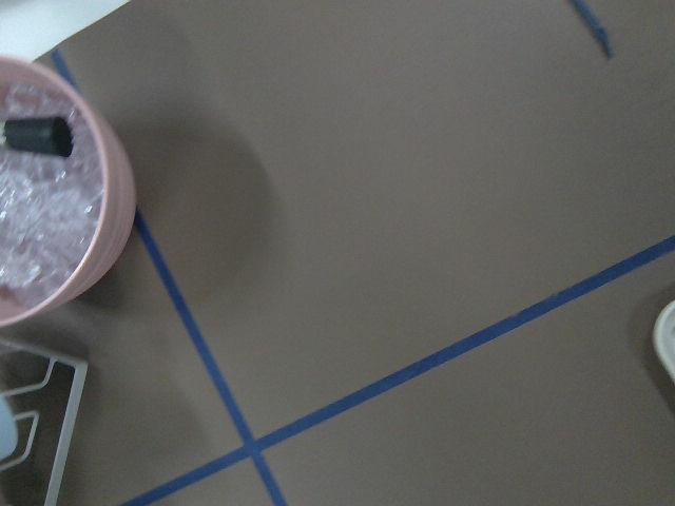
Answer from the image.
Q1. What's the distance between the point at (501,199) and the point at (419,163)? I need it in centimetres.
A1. 6.7 centimetres

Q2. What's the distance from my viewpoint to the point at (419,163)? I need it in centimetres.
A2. 37.8 centimetres

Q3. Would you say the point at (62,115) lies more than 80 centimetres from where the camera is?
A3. No

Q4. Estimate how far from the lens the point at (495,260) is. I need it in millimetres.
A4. 368 millimetres

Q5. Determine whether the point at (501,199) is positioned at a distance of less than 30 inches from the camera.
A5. Yes

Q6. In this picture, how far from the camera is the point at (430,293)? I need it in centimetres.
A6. 37.4 centimetres

